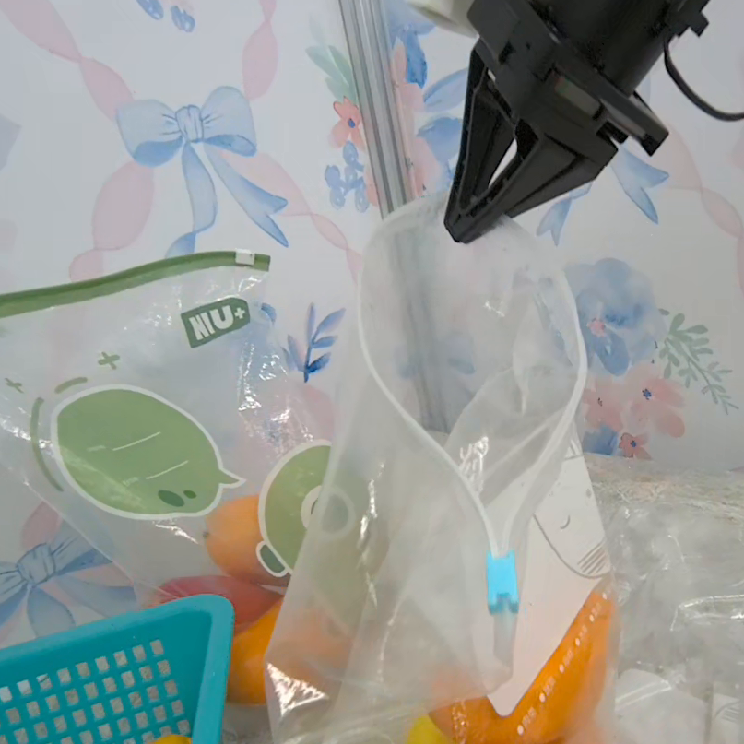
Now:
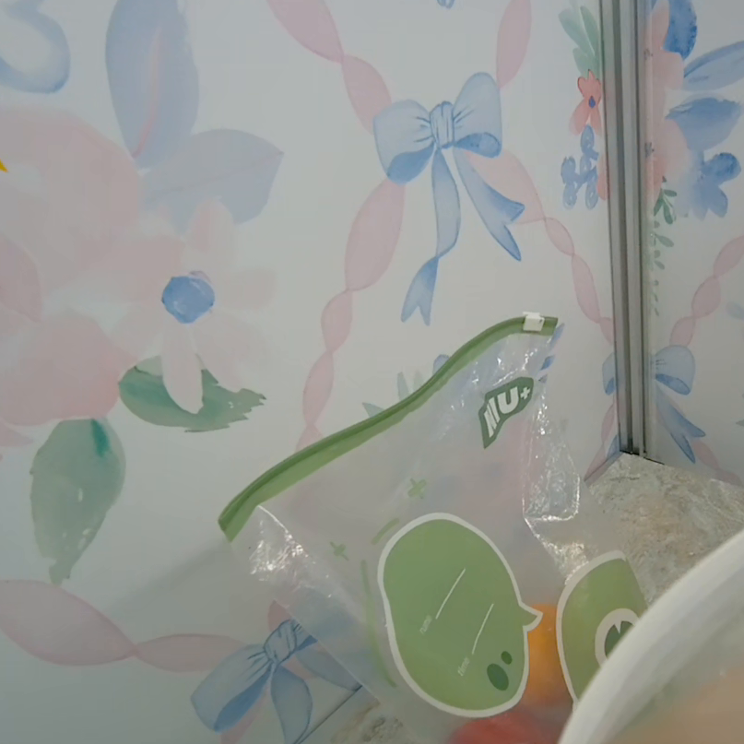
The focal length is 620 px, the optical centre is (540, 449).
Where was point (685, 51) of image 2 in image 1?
[421, 81]
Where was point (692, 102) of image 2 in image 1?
[433, 122]
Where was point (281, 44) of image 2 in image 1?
[15, 41]
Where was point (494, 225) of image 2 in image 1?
[255, 213]
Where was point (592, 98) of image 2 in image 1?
[350, 119]
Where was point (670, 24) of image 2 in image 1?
[407, 61]
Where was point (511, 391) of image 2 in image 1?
[223, 309]
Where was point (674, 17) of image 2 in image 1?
[409, 55]
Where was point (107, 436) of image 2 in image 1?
out of view
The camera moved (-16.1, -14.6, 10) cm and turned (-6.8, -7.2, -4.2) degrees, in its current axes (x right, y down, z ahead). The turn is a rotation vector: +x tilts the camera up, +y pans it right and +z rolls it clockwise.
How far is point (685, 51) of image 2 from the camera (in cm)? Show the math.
Match in image 1: (421, 81)
Lens distortion: small, but non-square pixels can throw off triangulation
Estimated depth ~ 61.2 cm
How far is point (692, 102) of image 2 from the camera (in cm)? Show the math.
Match in image 1: (433, 122)
Lens distortion: small, but non-square pixels can throw off triangulation
Estimated depth ~ 63.0 cm
